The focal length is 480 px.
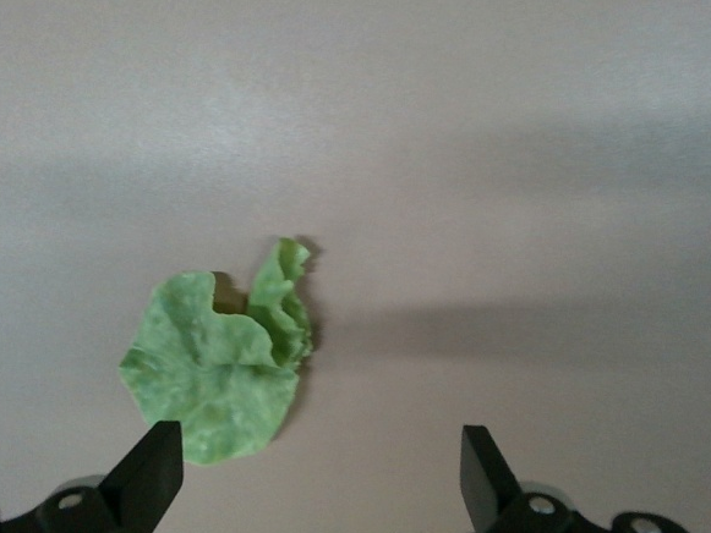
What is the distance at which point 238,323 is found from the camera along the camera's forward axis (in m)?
0.241

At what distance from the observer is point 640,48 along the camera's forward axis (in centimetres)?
20.7

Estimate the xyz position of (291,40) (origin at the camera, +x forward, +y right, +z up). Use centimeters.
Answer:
(22.5, -3.0, 10.8)

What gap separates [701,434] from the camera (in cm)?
24.6

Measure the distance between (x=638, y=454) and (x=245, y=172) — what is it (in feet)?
0.844

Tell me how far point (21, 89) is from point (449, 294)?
0.823ft

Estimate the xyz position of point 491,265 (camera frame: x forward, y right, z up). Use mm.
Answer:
(239, 68, 0)

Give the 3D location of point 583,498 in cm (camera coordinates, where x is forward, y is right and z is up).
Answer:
(26.5, 12.8, -13.0)

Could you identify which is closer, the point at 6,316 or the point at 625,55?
the point at 625,55

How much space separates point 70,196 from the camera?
0.261 meters

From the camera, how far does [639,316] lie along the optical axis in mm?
236

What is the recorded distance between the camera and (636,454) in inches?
10.00

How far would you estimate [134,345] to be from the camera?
0.278 meters

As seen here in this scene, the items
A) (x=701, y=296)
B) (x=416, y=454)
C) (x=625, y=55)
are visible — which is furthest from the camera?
(x=416, y=454)

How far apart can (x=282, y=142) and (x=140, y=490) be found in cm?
16.8

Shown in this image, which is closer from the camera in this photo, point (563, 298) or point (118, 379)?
point (563, 298)

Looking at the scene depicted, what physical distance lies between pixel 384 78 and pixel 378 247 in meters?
0.082

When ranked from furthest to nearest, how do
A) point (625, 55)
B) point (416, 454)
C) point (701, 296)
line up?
point (416, 454), point (701, 296), point (625, 55)

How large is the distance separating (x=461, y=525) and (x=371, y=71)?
25.8 cm

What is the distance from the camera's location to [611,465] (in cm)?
25.8

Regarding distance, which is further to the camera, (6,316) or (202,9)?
(6,316)

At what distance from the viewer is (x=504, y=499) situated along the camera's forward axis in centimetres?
11.3

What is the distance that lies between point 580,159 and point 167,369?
25.0 centimetres
